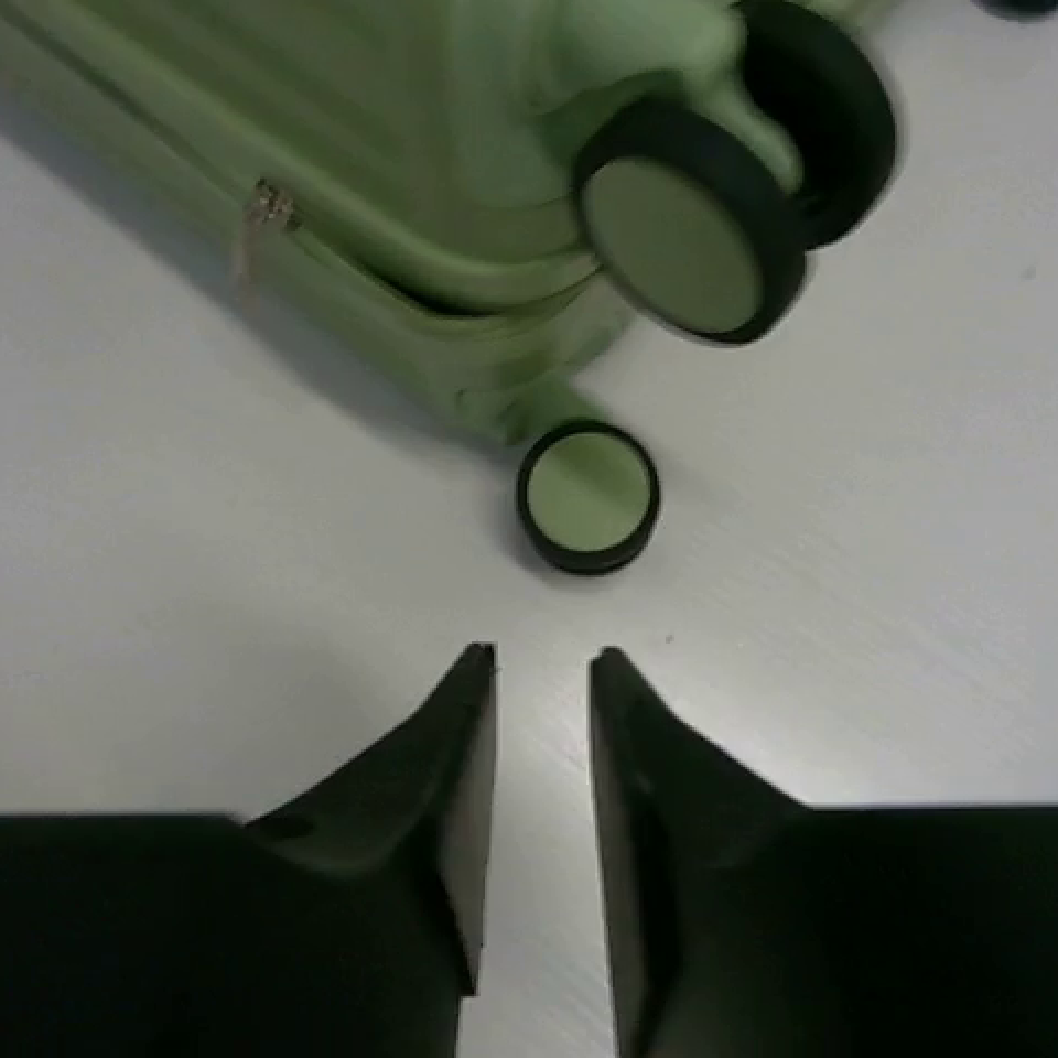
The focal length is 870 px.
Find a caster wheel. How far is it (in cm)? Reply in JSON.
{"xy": [686, 219], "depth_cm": 17.3}
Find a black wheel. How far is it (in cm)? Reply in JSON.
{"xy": [810, 76], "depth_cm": 17.2}
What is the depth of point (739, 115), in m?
0.169
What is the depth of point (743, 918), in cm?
4.8
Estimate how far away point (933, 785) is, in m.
0.337
